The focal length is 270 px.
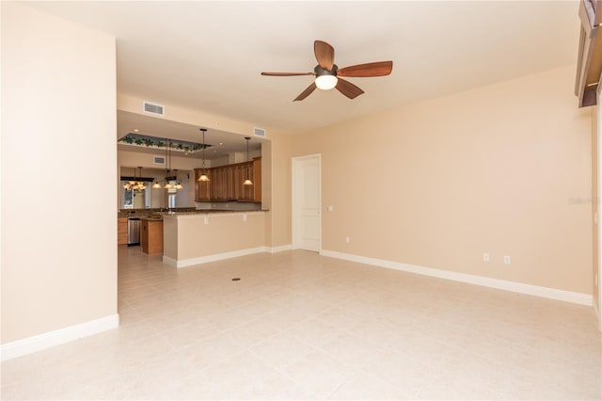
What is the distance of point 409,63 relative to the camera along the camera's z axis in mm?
3268

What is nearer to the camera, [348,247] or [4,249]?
[4,249]

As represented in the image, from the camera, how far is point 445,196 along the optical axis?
4359 mm

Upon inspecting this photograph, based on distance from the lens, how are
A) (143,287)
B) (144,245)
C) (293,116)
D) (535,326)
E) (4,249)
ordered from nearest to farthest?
(4,249), (535,326), (143,287), (293,116), (144,245)

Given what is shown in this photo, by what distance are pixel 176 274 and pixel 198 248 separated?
0.83m

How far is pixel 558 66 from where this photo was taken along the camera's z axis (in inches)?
132

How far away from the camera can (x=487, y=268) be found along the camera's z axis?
3951 millimetres

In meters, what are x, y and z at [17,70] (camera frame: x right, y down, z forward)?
(-2.30, -1.06, 2.22)

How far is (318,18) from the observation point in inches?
96.0

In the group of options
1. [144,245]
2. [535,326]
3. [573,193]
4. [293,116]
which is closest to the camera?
[535,326]

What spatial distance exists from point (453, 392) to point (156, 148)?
847 centimetres

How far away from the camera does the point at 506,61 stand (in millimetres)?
3230

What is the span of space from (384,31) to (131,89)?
11.7ft

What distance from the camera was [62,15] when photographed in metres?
2.40

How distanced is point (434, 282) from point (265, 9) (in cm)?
411

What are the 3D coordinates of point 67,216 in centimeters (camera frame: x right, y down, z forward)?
(-210, 15, 246)

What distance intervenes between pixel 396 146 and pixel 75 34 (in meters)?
4.52

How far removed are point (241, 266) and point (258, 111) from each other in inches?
115

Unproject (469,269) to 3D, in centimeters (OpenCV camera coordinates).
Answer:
(254, 104, 411)

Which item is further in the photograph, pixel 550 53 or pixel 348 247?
pixel 348 247

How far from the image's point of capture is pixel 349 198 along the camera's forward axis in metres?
5.68

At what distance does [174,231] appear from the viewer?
5324 mm

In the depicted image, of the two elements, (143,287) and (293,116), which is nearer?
(143,287)
